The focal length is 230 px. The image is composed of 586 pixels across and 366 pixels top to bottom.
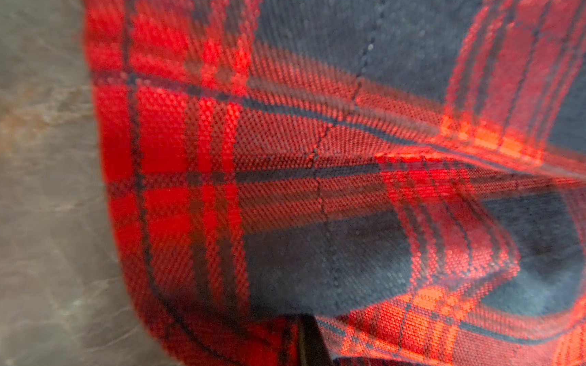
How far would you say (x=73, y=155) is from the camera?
0.061 meters

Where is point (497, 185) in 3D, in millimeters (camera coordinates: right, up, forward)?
(83, -1, 96)

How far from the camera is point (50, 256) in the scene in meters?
0.063

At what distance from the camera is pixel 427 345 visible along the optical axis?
0.103 m

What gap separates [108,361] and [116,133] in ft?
0.230

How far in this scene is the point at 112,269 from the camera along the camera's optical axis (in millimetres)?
71

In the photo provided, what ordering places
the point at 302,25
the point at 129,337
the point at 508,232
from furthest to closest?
the point at 508,232 > the point at 129,337 > the point at 302,25

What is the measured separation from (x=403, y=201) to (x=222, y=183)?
6.7 centimetres

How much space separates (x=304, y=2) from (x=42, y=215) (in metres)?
0.087

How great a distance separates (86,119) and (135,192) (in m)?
0.022

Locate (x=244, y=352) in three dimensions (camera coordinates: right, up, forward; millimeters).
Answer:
(-16, -51, 75)

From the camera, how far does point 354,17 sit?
5.6cm

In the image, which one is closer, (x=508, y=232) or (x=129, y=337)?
(x=129, y=337)

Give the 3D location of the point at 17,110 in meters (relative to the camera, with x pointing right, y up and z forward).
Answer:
(-0.069, 0.017, 0.055)

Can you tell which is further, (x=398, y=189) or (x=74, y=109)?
(x=398, y=189)

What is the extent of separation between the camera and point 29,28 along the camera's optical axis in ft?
0.174

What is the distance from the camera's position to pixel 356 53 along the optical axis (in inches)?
2.36

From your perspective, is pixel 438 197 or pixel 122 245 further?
pixel 438 197

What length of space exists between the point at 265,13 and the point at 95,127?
5.5 centimetres

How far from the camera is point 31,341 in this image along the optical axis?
65 millimetres

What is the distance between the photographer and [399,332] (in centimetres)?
9.8

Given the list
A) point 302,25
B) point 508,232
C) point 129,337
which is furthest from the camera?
point 508,232
